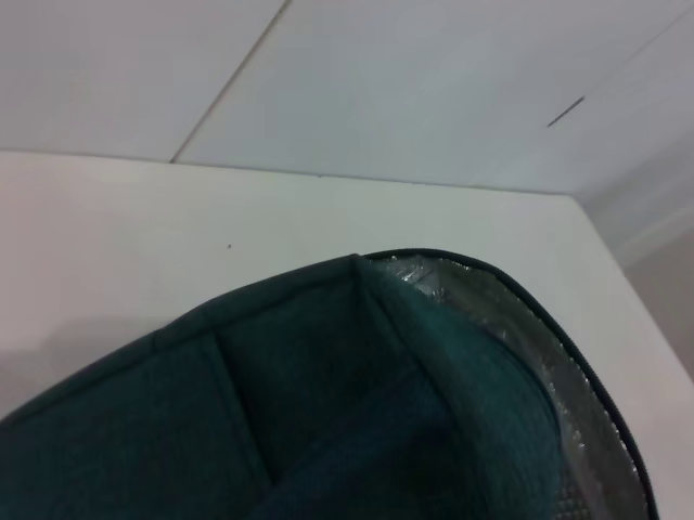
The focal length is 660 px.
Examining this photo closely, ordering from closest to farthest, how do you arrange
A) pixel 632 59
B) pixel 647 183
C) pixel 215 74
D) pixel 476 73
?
pixel 215 74 → pixel 476 73 → pixel 632 59 → pixel 647 183

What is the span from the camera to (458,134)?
23.18 inches

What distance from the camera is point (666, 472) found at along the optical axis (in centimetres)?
65.7

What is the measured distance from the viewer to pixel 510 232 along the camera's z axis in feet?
2.385

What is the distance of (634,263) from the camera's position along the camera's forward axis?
1.509 metres

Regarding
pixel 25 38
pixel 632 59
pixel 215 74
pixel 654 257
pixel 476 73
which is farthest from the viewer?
pixel 654 257

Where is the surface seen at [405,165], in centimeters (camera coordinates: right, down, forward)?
(5.9, -8.9, 60.2)

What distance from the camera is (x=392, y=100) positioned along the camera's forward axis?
49.2 centimetres

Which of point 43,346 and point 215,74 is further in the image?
point 215,74

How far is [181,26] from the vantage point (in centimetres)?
34.9

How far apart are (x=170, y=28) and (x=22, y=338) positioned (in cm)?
17.3

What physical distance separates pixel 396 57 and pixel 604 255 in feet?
1.775

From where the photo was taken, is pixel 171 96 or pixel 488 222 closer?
pixel 171 96

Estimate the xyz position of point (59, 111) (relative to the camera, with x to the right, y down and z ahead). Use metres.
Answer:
(-0.155, -0.084, 0.369)

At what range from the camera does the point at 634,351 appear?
0.766 metres

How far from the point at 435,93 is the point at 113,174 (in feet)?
0.809

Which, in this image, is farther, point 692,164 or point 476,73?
point 692,164

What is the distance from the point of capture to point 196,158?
1.507 ft

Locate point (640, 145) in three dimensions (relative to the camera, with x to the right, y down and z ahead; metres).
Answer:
(0.365, -0.143, 0.811)

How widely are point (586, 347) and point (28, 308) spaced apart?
55.2cm

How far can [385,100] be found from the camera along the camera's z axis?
489mm

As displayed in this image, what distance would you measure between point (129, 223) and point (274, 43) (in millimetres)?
138

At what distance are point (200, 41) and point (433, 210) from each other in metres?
0.333
